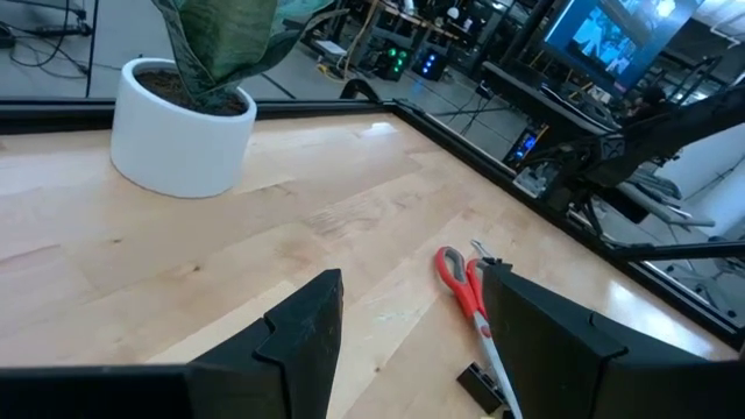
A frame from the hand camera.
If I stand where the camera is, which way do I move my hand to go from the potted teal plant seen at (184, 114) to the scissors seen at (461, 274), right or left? Right
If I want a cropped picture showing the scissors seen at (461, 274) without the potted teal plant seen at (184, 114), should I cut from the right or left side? Left
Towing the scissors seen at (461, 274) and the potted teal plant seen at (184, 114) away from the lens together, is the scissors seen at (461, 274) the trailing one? No
